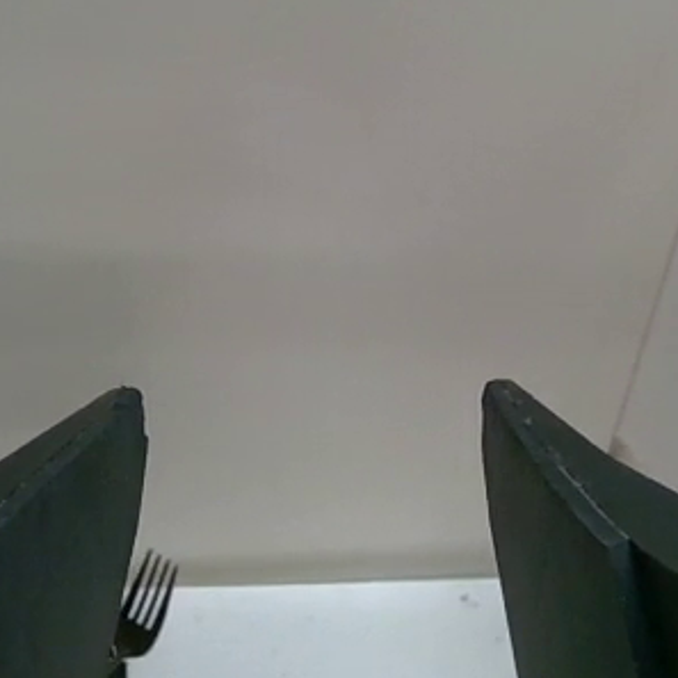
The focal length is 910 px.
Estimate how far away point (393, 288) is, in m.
0.633
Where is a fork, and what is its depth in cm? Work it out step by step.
Pixel: (149, 594)
Endpoints: (128, 658), (162, 557)
Span in pixels = sqrt((162 - 128)**2 + (658 - 557)**2) = 107 px
True span ~ 5.6 cm
Distance from the camera = focal length * true span / span in pixels = 910 * 5.6 / 107 = 47.6 cm
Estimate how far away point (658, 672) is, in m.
0.067
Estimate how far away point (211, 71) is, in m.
0.538
